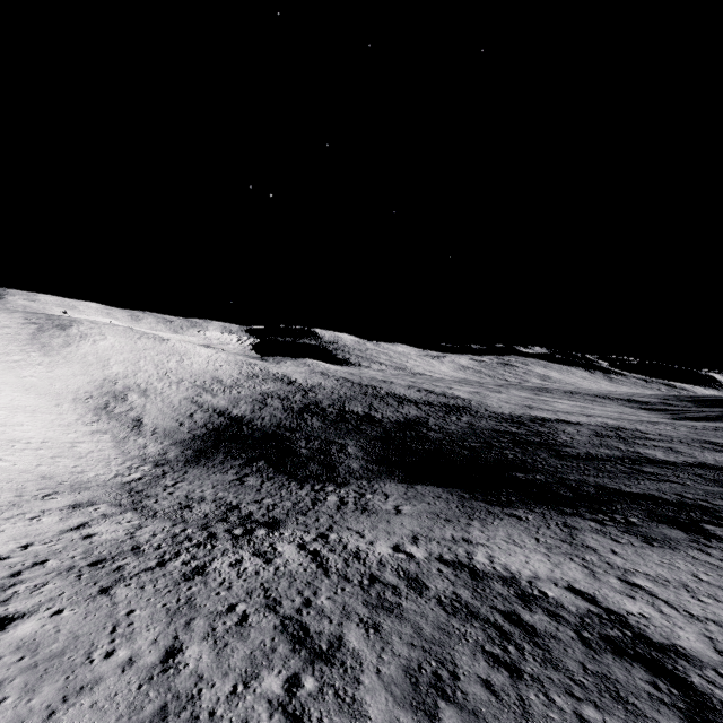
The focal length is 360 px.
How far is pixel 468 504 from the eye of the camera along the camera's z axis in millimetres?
28047

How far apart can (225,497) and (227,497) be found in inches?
7.4

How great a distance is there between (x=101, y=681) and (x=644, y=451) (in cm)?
5053

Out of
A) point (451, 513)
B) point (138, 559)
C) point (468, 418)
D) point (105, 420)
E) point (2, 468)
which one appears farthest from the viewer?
point (468, 418)

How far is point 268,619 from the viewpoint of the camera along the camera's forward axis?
1192 centimetres

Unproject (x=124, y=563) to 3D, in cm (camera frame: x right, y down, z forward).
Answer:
(-1065, 907, 1627)

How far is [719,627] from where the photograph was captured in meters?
11.9

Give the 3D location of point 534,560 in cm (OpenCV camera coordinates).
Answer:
(836, 962, 1744)

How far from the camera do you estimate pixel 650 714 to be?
27.4ft

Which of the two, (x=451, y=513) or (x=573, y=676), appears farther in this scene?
(x=451, y=513)

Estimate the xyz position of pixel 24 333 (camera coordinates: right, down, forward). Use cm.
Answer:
(-6267, -514, 6719)

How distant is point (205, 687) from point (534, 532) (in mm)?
19088

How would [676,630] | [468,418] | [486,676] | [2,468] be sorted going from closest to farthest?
[486,676] < [676,630] < [2,468] < [468,418]

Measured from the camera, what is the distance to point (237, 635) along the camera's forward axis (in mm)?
10938

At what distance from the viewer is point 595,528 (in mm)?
21766

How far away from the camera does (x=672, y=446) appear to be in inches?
1716

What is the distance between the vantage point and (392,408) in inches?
2948

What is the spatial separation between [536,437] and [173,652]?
4965 cm

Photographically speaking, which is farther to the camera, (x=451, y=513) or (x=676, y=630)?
(x=451, y=513)

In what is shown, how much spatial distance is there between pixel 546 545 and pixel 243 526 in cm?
1791

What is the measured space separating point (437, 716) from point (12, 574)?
652 inches

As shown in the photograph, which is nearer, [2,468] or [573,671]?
[573,671]

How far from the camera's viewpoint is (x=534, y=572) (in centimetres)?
1617
